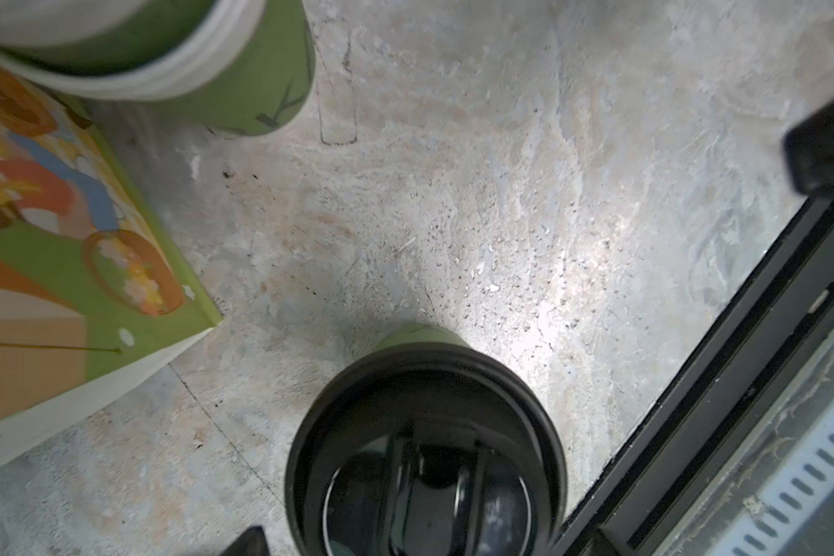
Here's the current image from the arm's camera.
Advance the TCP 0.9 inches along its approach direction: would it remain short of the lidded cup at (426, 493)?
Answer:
no
